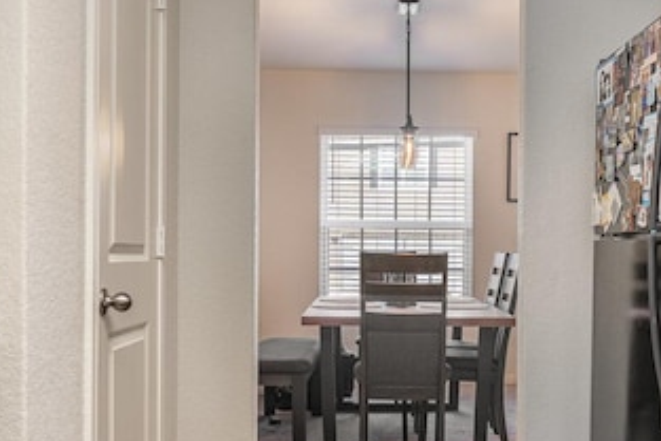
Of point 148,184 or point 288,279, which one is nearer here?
point 148,184

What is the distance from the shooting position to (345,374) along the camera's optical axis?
5771 millimetres

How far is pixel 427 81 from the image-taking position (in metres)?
7.22

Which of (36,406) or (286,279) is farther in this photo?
(286,279)

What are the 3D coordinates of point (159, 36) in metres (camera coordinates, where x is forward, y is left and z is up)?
(2.81, 0.51, 0.55)

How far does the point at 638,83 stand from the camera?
7.81 feet

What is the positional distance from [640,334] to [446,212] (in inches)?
191

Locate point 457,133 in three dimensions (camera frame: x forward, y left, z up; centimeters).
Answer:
(717, -103, 69)

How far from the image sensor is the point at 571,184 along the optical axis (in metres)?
3.01

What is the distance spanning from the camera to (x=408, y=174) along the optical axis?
7205 millimetres

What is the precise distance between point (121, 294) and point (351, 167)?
5.00 metres

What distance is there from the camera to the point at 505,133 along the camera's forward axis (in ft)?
23.5

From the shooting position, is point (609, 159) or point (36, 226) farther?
point (609, 159)

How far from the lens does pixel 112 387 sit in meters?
2.28

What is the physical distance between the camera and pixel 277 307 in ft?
23.6

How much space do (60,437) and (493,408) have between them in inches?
152

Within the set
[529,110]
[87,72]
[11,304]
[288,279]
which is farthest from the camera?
[288,279]

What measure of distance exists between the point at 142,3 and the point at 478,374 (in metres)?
2.80

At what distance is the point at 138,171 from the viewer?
2564mm

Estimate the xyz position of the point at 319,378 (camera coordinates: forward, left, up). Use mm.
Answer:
(5152, 60, -933)

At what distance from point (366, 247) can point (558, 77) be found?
4.21m

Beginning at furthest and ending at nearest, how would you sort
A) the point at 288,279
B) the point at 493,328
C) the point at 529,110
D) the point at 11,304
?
the point at 288,279 → the point at 493,328 → the point at 529,110 → the point at 11,304

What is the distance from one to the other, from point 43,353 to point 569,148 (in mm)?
1942
